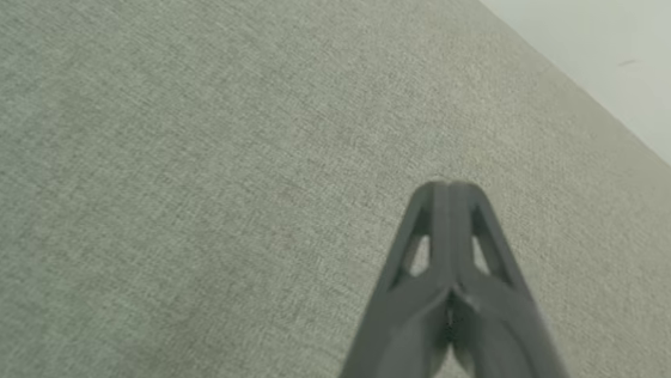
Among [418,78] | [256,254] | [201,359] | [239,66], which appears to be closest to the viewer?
[201,359]

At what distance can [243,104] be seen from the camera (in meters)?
0.215

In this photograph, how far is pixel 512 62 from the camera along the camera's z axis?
372 mm

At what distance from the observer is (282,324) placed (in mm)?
178

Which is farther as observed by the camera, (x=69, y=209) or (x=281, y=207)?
(x=281, y=207)

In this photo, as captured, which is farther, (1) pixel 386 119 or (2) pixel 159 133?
(1) pixel 386 119

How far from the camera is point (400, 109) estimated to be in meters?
0.260

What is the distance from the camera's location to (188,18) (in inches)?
8.90

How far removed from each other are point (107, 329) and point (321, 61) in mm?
140

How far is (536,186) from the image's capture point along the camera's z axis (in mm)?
287

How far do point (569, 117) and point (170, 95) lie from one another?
267 millimetres

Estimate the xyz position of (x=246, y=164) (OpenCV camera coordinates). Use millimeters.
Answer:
(-29, -8, 201)

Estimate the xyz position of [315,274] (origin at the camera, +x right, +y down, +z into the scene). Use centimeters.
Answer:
(-0.6, 2.8, 19.2)

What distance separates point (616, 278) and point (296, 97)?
0.184 m

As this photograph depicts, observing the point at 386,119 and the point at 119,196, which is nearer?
the point at 119,196

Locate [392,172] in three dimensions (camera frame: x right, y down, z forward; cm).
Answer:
(2.4, -0.7, 23.3)

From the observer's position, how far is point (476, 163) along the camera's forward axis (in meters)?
0.267

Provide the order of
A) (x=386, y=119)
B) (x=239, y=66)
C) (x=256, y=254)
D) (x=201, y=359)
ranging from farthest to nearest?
(x=386, y=119) > (x=239, y=66) > (x=256, y=254) > (x=201, y=359)

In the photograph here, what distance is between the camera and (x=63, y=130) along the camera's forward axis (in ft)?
0.584

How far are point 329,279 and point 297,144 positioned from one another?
0.174 feet

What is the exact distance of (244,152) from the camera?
0.203 meters

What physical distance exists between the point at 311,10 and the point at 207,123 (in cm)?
9.5

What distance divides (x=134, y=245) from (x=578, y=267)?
0.198 metres
